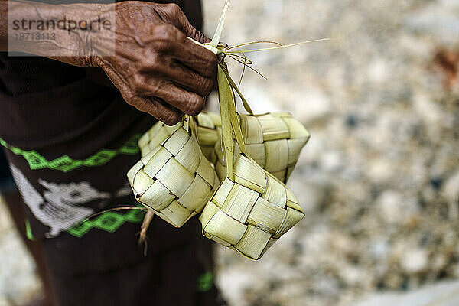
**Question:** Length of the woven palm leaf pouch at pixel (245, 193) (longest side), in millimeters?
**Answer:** 195 mm or so.

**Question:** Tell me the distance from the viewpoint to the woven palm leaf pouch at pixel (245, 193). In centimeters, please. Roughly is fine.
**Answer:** Close to 64 cm.

